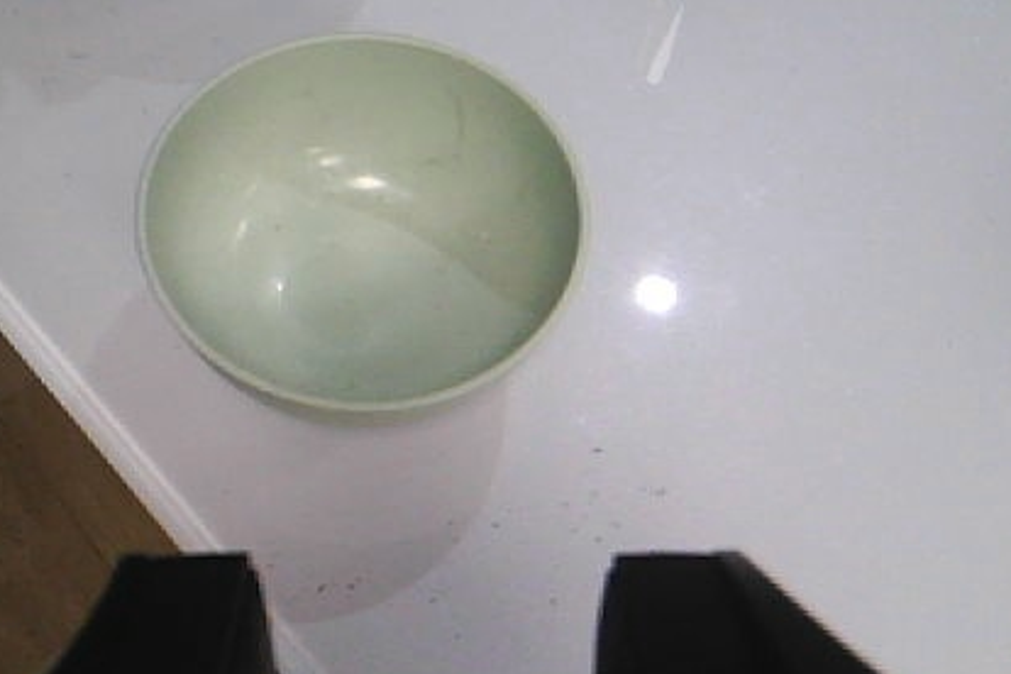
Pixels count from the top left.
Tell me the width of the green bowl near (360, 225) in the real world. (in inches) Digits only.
5.0

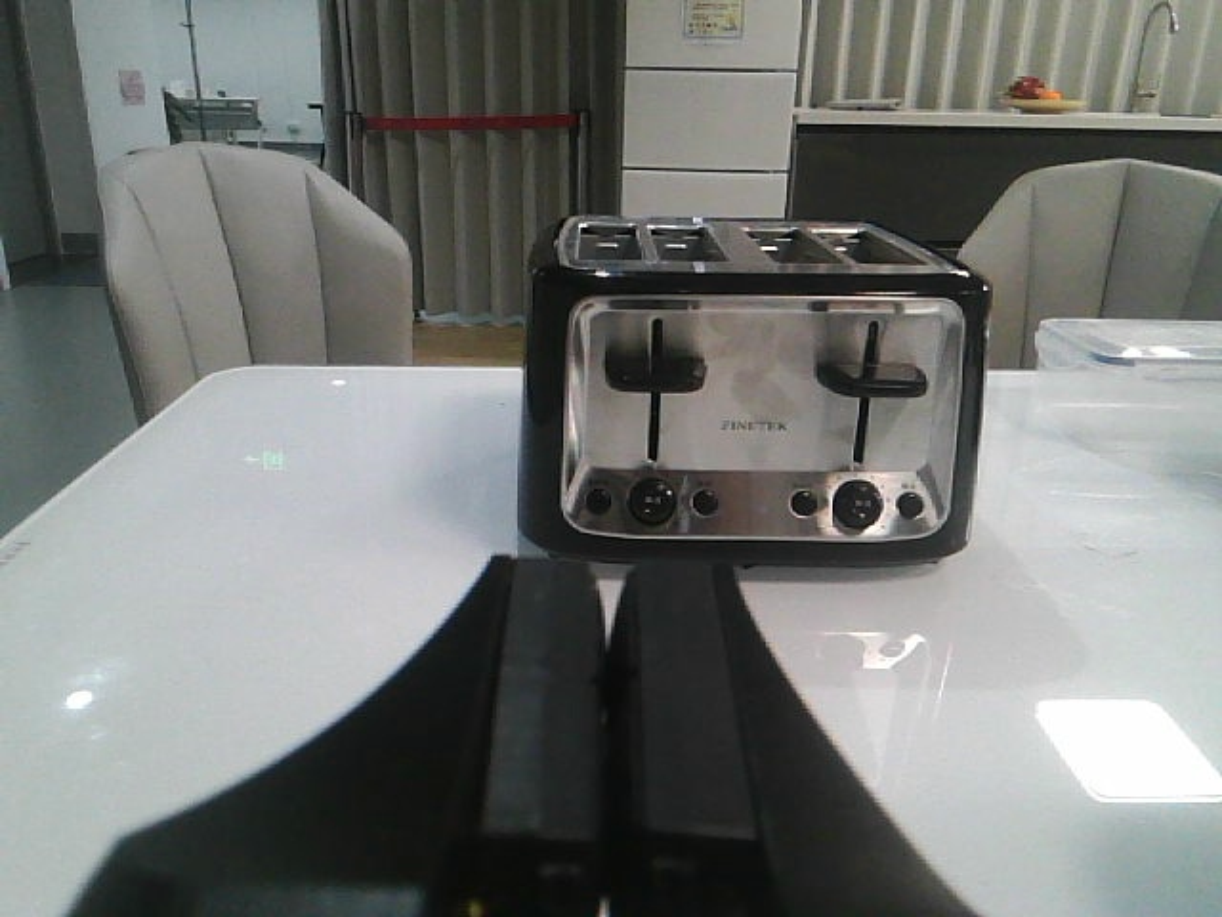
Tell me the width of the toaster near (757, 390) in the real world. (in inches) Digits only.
9.8

